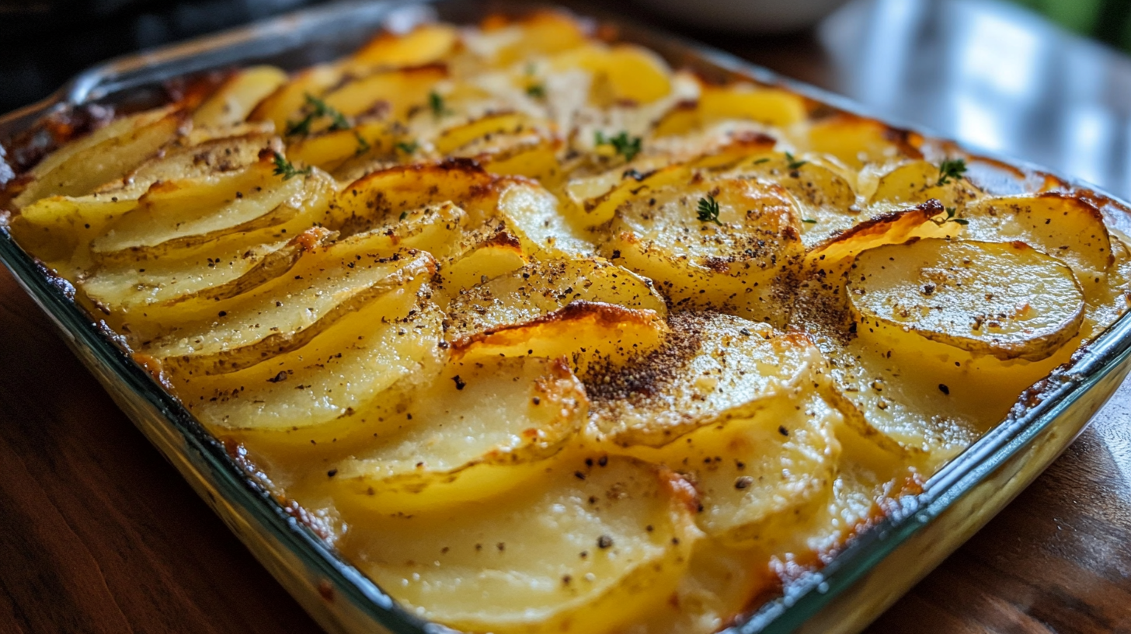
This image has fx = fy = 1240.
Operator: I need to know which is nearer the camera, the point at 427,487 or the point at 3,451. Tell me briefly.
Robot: Pretty sure it's the point at 427,487.
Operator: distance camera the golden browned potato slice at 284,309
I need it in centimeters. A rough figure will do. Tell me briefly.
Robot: Looks like 27 centimeters.
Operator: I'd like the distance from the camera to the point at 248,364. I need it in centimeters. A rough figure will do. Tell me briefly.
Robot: Approximately 26 centimeters.
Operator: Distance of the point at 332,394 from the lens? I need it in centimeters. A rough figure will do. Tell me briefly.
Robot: It's about 25 centimeters away.
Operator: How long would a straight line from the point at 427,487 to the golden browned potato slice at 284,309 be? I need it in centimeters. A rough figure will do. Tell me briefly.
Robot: approx 6 centimeters
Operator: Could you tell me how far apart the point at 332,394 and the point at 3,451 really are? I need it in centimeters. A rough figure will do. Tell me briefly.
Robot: They're about 9 centimeters apart.
